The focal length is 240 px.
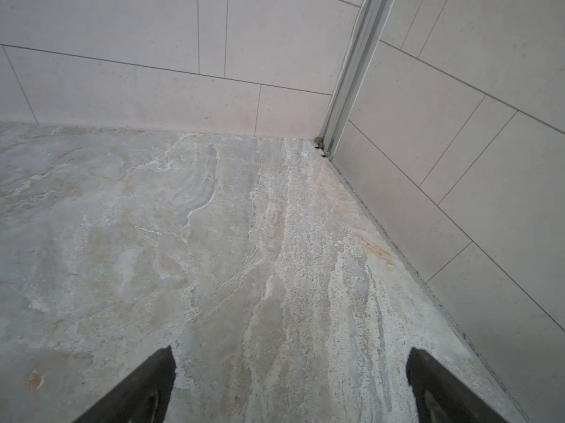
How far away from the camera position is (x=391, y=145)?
0.382 m

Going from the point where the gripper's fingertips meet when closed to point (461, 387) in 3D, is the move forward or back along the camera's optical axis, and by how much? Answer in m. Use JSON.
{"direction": "back", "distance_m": 0.025}

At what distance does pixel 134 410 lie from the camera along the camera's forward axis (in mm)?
67

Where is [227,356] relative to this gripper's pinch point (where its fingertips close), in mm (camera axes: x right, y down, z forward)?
(-43, 48, 87)

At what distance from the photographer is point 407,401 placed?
18.1 cm

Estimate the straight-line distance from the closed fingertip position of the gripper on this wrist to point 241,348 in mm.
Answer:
109

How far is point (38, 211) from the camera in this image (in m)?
0.232

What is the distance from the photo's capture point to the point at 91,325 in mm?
173

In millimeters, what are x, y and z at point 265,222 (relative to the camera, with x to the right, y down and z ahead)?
(-21, 14, 289)

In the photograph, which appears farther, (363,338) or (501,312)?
(501,312)

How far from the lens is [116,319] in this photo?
18.0 centimetres

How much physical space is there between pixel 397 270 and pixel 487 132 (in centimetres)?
17.7

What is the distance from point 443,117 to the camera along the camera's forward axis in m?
0.311

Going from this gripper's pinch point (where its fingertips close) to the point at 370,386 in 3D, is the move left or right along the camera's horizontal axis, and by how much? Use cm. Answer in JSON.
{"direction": "right", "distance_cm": 7.1}

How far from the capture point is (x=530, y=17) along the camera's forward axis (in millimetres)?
236

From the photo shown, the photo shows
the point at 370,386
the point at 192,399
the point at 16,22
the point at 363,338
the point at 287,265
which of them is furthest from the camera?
the point at 16,22

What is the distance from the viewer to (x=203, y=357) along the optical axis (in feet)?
0.569

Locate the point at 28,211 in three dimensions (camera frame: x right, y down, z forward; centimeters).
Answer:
(-23.9, 0.0, 23.0)

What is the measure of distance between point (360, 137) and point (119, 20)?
377 millimetres

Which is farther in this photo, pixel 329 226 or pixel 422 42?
pixel 422 42

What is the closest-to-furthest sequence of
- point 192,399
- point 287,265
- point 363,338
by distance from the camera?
point 192,399, point 363,338, point 287,265

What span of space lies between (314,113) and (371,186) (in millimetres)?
177

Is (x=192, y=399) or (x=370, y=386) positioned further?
(x=370, y=386)

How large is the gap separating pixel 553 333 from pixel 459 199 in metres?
0.151

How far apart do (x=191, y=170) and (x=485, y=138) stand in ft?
1.177

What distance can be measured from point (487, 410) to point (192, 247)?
233 millimetres

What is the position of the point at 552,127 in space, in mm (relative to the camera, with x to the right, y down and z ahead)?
(253, -73, 222)
